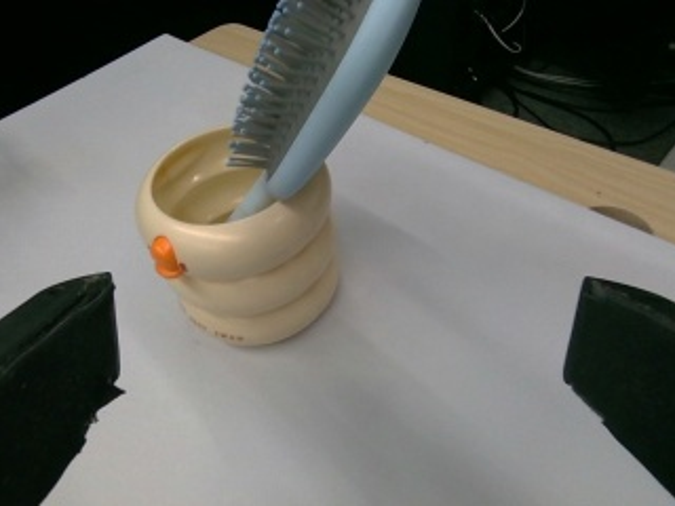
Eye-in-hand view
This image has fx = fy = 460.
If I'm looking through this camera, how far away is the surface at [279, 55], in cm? The surface at [279, 55] sits about 16.2 cm away.
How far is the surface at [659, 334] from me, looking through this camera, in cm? About 7.3 cm.
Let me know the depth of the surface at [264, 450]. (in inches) Somewhere near 9.3 in.
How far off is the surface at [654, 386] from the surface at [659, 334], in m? roughly 0.008 m
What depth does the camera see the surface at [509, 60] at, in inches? Close to 62.7 in.
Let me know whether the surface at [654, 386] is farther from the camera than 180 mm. No
